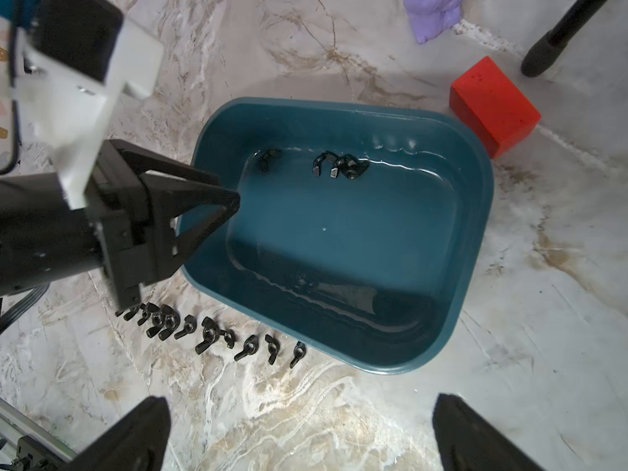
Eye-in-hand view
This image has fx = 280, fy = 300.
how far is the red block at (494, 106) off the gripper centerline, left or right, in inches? right: 5.2in
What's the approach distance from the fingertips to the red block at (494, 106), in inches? about 6.2in
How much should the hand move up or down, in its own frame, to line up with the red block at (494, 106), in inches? up: 3.3in
